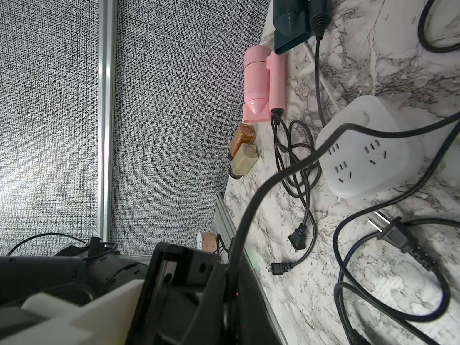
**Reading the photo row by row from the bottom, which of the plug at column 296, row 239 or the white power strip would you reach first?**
the plug

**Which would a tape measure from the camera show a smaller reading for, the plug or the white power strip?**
the white power strip

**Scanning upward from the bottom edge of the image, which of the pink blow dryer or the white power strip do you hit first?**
the white power strip

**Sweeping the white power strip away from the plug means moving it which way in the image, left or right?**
right

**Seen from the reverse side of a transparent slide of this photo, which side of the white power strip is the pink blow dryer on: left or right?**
right

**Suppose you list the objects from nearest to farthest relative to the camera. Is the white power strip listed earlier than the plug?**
yes

